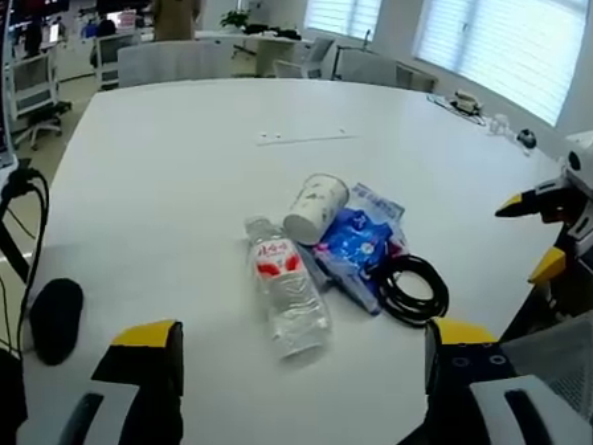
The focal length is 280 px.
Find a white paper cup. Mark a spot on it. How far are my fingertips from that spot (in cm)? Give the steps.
Where the fingertips would meet: pixel (299, 309), depth ≈ 12.4 cm
White paper cup: pixel (324, 194), depth ≈ 34.9 cm
Ahead = object depth - fingertip depth = 34.9 - 12.4 = 22.5 cm
Right of the fingertips ≈ 2.8 cm
Down from the fingertips ≈ -6.1 cm
Straight-line distance = √(ahead² + right² + down²) = √(22.5² + 2.8² + (-6.1)²) = 23.5 cm
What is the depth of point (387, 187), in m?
0.54
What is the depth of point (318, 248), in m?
0.34
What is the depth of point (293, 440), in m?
0.17
